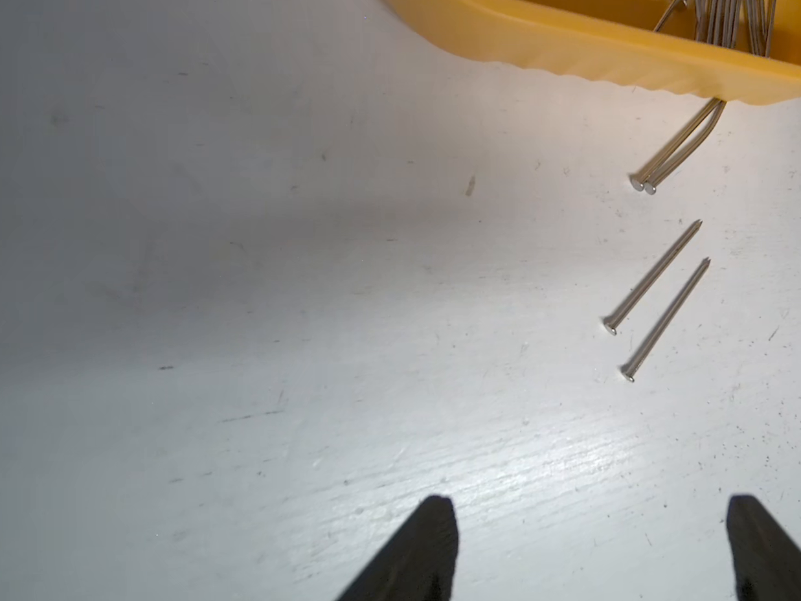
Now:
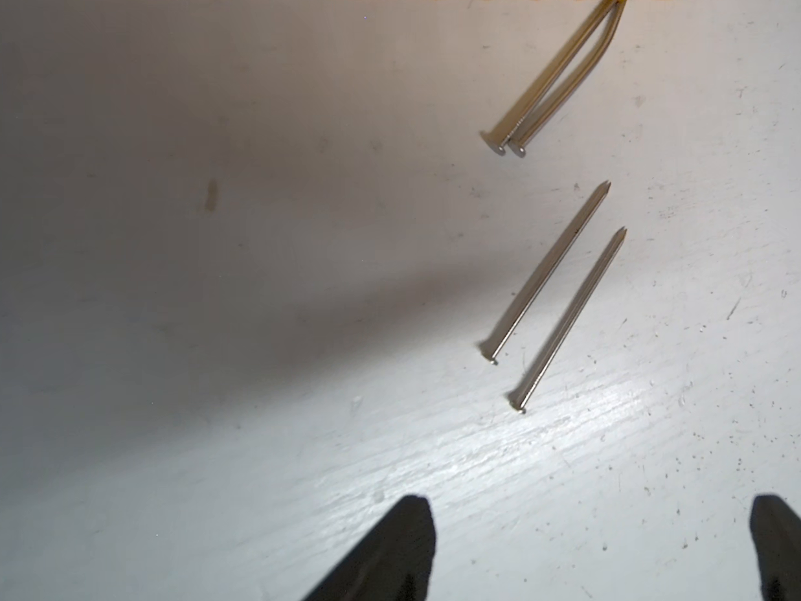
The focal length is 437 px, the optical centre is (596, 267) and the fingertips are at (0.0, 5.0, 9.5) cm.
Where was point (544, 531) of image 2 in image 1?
[627, 479]
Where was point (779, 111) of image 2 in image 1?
out of view
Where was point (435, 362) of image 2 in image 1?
[576, 328]
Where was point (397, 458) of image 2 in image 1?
[542, 394]
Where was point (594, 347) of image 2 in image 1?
[678, 341]
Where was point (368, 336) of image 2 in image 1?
[539, 299]
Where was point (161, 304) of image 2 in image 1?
[429, 251]
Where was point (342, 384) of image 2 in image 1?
[518, 330]
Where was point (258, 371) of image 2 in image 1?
[472, 309]
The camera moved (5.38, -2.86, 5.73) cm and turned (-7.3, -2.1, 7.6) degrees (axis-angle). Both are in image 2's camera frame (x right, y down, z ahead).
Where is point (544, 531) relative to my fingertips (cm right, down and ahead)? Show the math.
Match in image 1: (627, 479)
Lens distortion: small
With the camera's turn undone = (627, 479) rotated by (7.3, 2.1, -7.6) degrees = (664, 408)
Disparity in y = 408 - 531 = -123 px
Pixels from centre = 408 - 267 = 141 px
Depth = (focal length × move down - pixels from centre × move ahead) / disparity = (437 × (-2.86) - 141 × 5.73) / (-123) = (-1249.82 - 807.93) / (-123) = -2057.75 / (-123) = 16.7 cm
Right of the camera ≈ -2.0 cm
Down from the camera ≈ 9.5 cm
From the fingertips = (right, down, depth) - fingertips = (-2.0, 9.5, 16.7) - (0.0, 5.0, 9.5) = (-2.0, 4.5, 7.2) cm
Between the fingers? no
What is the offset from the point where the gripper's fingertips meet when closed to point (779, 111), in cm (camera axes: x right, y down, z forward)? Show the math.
Match in image 1: out of view, so can't triangulate
Depth by eye ≈ 20.1 cm
Right of the camera ≈ 8.5 cm
Down from the camera ≈ -6.7 cm
From the fingertips = (right, down, depth) - fingertips = (8.5, -6.7, 20.1) - (0.0, 5.0, 9.5) = (8.5, -11.7, 10.6) cm
Between the fingers? no
